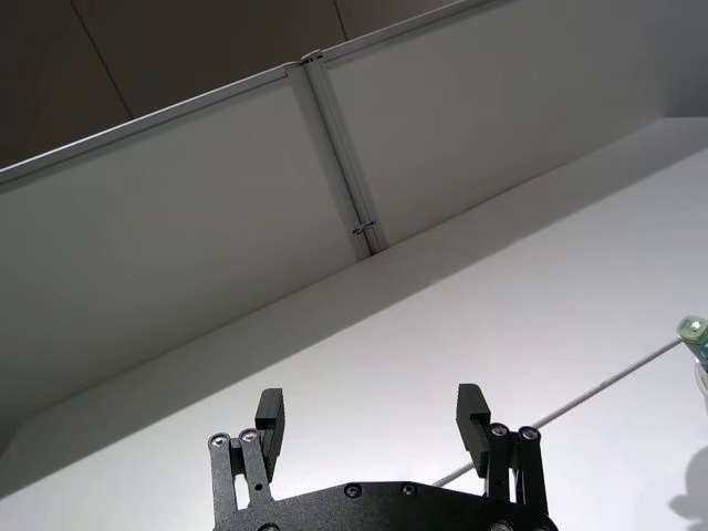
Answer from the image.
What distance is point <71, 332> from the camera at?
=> About 624 millimetres from the camera.
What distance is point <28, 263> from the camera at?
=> About 565 millimetres from the camera.
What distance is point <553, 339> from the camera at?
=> About 406 millimetres from the camera.
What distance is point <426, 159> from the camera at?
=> About 704 millimetres from the camera.
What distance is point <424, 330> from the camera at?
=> About 491 millimetres from the camera.
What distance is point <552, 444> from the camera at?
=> About 320 millimetres from the camera.
